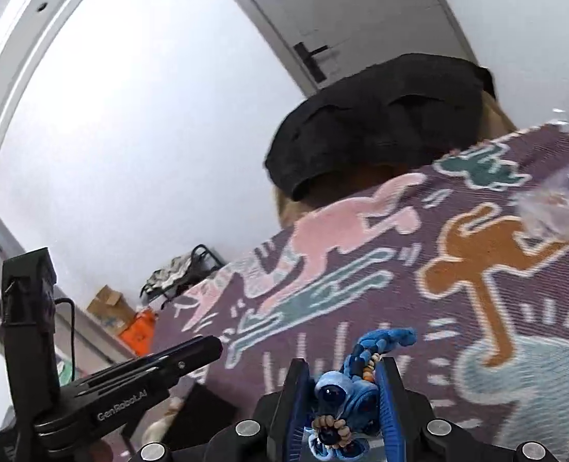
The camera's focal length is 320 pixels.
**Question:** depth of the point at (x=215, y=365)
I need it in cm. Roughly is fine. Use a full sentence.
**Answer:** The camera sees the point at (x=215, y=365) at a depth of 38 cm.

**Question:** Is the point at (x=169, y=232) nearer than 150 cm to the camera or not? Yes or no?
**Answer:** No.

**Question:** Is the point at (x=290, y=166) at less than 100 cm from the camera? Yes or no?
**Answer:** Yes.

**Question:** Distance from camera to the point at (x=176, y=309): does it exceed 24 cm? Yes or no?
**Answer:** Yes.

